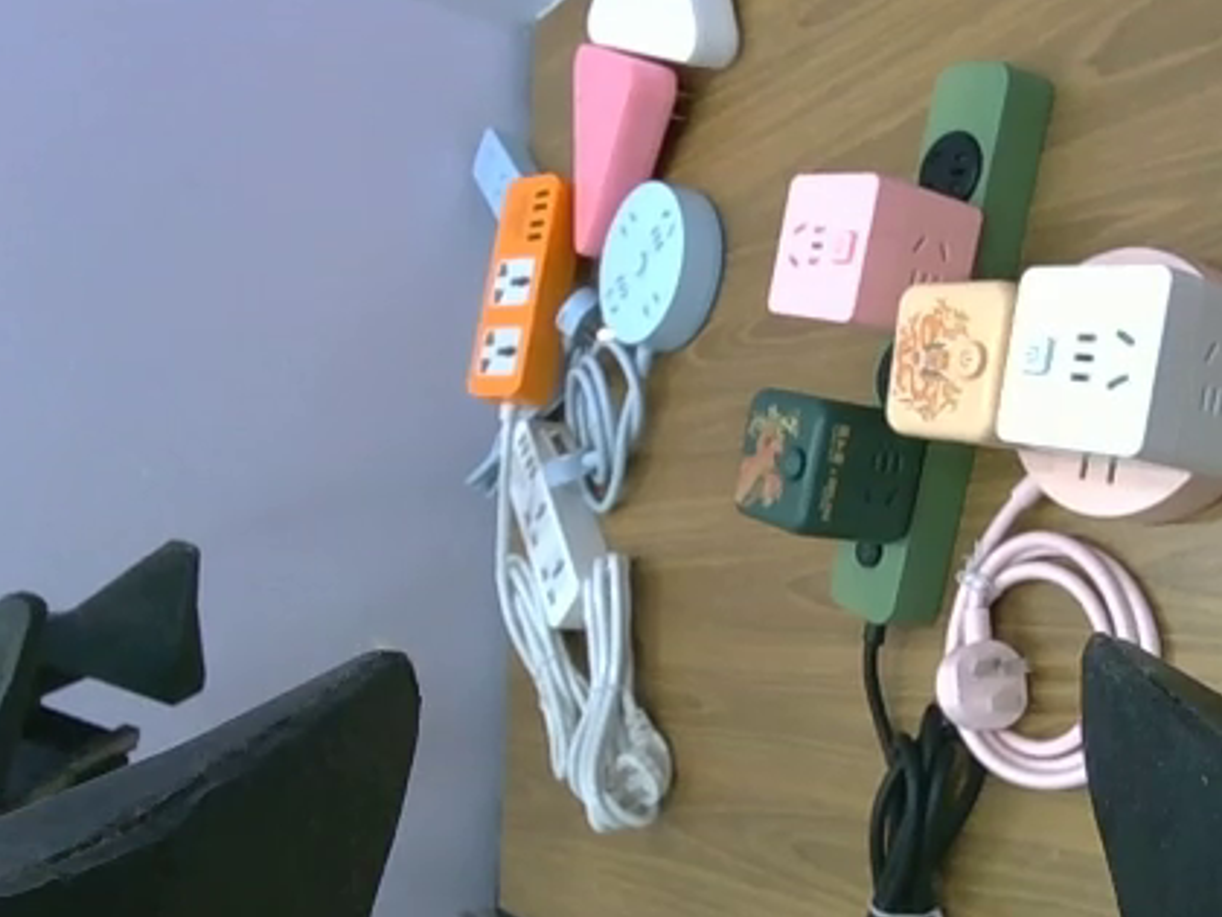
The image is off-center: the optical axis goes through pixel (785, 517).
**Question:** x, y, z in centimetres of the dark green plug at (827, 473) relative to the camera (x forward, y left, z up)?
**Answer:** [46.2, -1.7, 1.8]

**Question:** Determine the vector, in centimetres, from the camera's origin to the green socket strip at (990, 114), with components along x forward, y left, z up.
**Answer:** [47.7, -8.5, 16.8]

